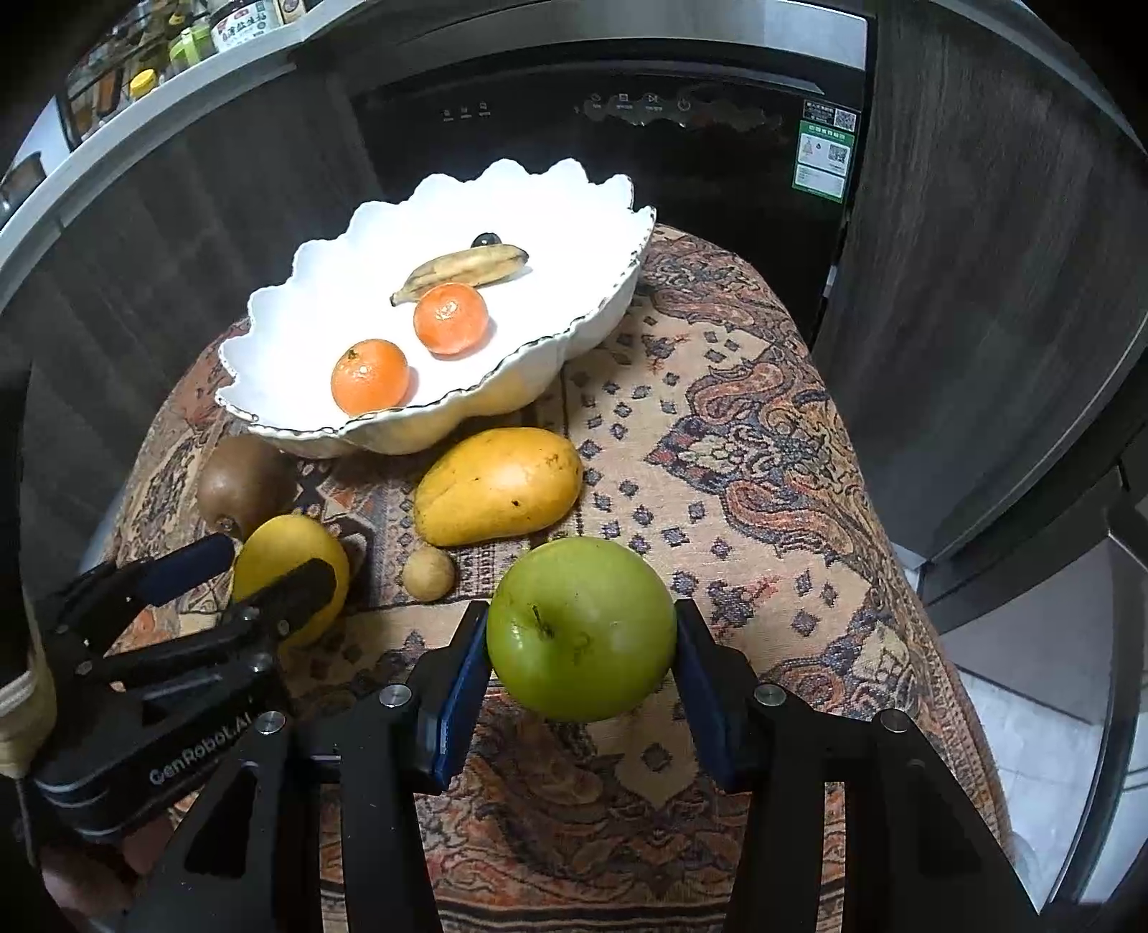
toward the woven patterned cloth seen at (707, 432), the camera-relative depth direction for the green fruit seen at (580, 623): farther
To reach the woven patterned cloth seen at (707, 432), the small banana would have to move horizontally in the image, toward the right.
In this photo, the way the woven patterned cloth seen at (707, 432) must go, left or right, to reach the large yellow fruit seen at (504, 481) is left.
